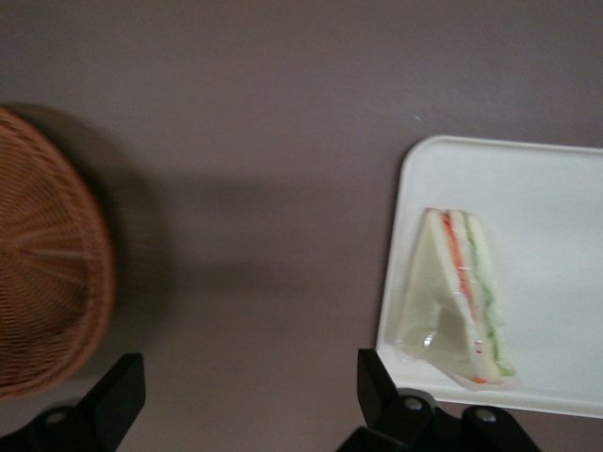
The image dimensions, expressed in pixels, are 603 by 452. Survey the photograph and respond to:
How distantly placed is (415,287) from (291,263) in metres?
0.123

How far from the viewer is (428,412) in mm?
101

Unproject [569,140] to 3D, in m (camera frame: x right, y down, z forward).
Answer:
(0.236, -0.080, 0.323)

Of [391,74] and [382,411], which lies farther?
[391,74]

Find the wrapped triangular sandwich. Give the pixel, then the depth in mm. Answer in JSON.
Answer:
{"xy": [459, 298], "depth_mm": 323}

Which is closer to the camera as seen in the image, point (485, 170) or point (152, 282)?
point (485, 170)

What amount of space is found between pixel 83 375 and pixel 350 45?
444 mm

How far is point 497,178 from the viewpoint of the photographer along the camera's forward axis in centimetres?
33.2

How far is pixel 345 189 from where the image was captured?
1.137ft

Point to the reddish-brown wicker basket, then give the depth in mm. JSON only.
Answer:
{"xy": [46, 265], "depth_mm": 367}

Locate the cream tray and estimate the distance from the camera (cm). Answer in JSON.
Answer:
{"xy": [552, 197], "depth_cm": 33.2}

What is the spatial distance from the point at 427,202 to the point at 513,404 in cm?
23.6

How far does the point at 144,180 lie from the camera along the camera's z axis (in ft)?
1.166

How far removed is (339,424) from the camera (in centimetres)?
40.5

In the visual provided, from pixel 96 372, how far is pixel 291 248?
266 mm

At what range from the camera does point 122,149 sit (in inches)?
13.77

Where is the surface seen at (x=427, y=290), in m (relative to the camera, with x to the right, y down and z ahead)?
(0.116, 0.056, 0.345)

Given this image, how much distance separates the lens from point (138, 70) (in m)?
0.333

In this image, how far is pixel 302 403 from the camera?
402 mm

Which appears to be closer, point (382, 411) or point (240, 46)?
point (382, 411)
